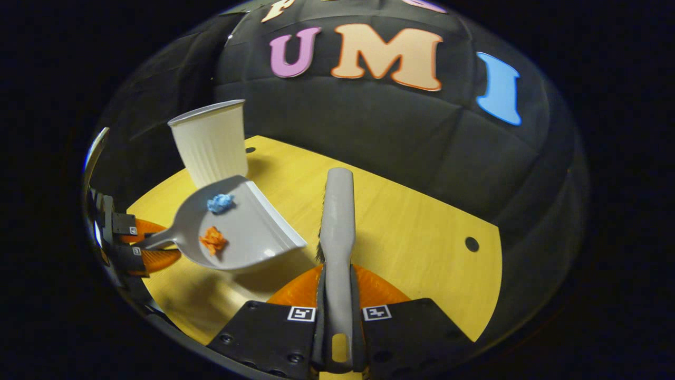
**Question:** Could you estimate how far the spot at (417, 120) is from the camera (cm)? No need to be exact.
**Answer:** Looks like 34 centimeters.

**Question:** Give me the depth of the spot at (433, 83). In cm, please. No need to be exact.
**Answer:** The spot at (433, 83) sits about 26 centimeters away.

**Question:** Does the spot at (414, 289) sit beyond the 40 centimeters mark from the camera? Yes or no?
**Answer:** No

**Question:** How far from the camera would you say the spot at (406, 105) is (cm)? No need to be exact.
**Answer:** Looks like 33 centimeters.

